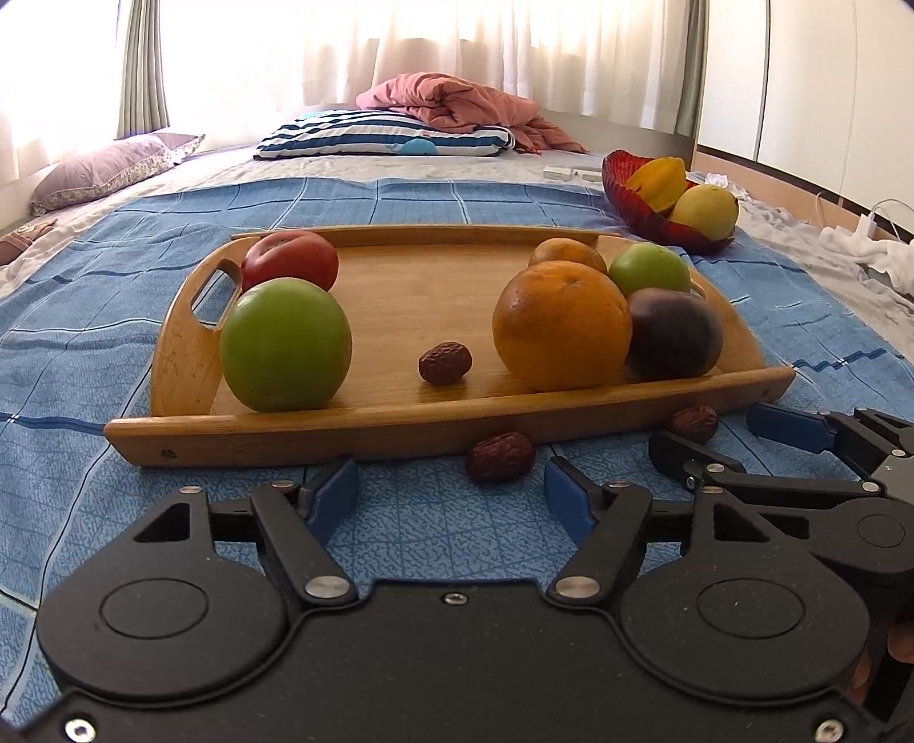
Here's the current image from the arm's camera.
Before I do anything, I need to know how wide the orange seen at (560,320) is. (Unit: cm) 6.6 cm
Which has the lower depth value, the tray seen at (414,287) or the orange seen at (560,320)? the orange
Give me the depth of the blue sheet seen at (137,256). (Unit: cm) 35.6 cm
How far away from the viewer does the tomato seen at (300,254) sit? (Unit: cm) 25.1 cm
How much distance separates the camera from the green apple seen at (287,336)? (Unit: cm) 15.6 cm
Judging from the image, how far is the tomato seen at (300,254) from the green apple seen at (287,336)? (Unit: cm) 11.6 cm
